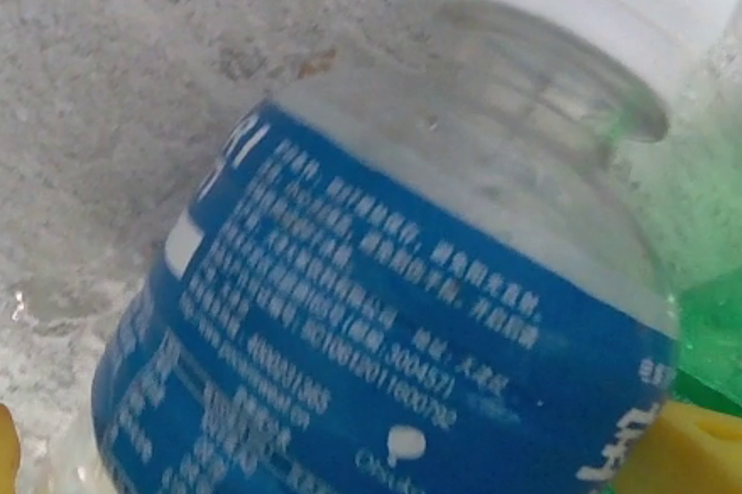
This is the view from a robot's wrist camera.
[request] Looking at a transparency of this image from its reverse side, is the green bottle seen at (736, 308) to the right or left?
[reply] left
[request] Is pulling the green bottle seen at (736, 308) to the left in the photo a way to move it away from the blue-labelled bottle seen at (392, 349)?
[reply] no
